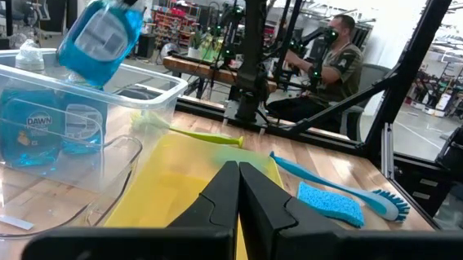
(1) side-to-side offset of the yellow-green brush from fingertips
(in centimetres) Format: JSON Use signs: + is right.
Solution: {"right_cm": -10.1}
(2) Which way and how far, horizontally and vertically, to line the fingers up with the blue sponge? (in centimetres) Format: JSON Use signs: + is right and up.
Solution: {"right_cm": 18.0, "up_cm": -21.1}
(3) How big is the gap between the gripper tips and the bottle at (x=98, y=42)? (in centimetres) Format: JSON
Solution: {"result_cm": 30.6}
(4) Along the gripper's forward direction, how far do the fingertips have left to the yellow-green brush? (in centimetres) Format: JSON
Solution: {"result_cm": 24.7}
